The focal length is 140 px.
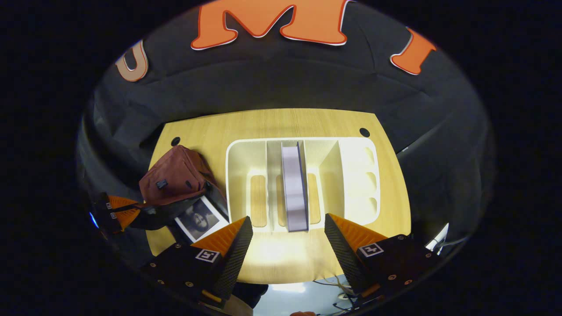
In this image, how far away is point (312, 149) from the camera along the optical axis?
1.107 ft

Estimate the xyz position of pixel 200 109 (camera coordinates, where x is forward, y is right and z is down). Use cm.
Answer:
(45.6, -32.3, -23.3)

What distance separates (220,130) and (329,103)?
0.449 m

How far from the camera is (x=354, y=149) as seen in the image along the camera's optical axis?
295 millimetres

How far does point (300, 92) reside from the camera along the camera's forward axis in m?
0.411

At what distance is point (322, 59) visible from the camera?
0.256 m

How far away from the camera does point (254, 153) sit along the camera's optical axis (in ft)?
1.095

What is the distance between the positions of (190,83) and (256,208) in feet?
1.588

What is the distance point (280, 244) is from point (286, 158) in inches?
12.22

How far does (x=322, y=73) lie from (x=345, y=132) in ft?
0.968

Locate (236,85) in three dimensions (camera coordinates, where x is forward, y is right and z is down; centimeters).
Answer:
(35.5, -13.7, -26.2)

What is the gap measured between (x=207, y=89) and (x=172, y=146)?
1.148 ft

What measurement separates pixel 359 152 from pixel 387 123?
1.662ft

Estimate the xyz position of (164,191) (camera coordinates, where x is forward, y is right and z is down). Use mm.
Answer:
(313, -361, 103)

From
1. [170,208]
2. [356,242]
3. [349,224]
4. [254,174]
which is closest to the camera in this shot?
[356,242]

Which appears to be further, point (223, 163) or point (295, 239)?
point (223, 163)

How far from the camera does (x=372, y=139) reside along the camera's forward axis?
512mm

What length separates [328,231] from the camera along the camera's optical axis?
12.7 centimetres

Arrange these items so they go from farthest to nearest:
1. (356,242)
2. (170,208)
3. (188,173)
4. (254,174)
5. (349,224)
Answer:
1. (254,174)
2. (188,173)
3. (170,208)
4. (349,224)
5. (356,242)

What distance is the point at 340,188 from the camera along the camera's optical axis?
291 millimetres

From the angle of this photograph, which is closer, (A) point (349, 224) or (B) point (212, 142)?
(A) point (349, 224)

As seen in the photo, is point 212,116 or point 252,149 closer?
point 252,149

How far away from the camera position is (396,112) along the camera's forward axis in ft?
1.506
